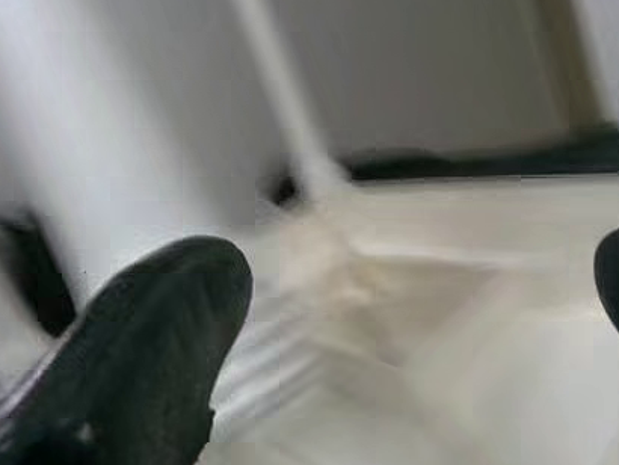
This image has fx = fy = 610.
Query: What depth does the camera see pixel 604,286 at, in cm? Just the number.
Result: 9.7
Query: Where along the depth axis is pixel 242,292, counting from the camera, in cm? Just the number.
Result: 9.7
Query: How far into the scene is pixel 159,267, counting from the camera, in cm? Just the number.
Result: 8.2
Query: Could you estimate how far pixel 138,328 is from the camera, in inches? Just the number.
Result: 2.7
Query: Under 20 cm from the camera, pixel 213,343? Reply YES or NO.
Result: YES
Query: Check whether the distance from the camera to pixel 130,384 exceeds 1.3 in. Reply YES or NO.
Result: YES
